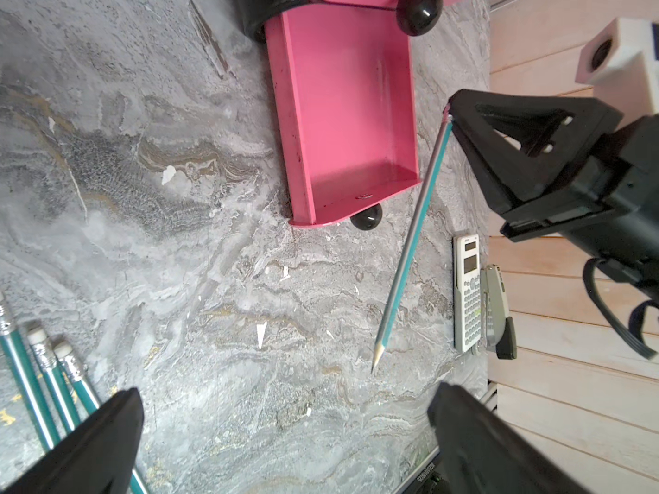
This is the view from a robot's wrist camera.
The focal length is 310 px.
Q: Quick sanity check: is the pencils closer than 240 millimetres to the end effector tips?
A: yep
